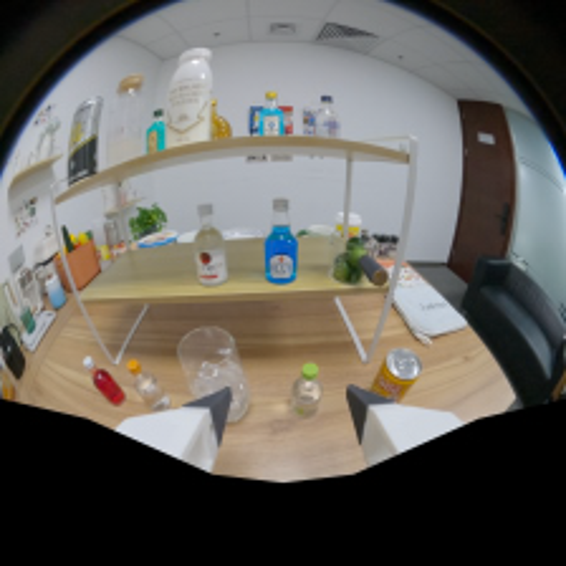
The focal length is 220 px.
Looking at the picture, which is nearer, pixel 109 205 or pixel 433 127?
pixel 109 205

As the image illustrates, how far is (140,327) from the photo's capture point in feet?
1.372

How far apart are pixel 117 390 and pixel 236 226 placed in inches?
75.64

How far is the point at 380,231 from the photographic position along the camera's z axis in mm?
2157

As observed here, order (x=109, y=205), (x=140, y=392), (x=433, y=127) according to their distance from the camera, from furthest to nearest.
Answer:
(x=433, y=127)
(x=109, y=205)
(x=140, y=392)

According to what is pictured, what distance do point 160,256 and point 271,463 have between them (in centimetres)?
37.6

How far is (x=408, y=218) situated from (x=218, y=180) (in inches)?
75.57

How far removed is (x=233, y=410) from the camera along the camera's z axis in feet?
0.756

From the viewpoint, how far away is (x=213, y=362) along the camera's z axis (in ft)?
0.879

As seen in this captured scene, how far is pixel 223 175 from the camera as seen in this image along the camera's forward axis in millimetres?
1756

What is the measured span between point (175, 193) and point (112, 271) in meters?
1.825

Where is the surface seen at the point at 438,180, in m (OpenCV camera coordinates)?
(1.802, -1.209, 1.859)

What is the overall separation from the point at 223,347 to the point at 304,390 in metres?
0.108

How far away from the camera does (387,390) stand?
9.20 inches

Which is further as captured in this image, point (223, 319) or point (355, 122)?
point (355, 122)

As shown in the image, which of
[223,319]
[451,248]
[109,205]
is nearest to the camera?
[223,319]

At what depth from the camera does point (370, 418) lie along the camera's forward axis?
8.4cm

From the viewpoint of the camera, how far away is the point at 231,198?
187.4 cm

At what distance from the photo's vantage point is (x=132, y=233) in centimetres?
122.1

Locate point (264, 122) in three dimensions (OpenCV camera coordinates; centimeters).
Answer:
(-2.7, -23.2, 25.2)

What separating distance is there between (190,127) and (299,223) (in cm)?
195.7

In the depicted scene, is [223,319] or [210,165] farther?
[210,165]

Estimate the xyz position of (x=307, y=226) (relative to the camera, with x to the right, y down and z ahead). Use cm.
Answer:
(23.1, -56.6, 208.0)
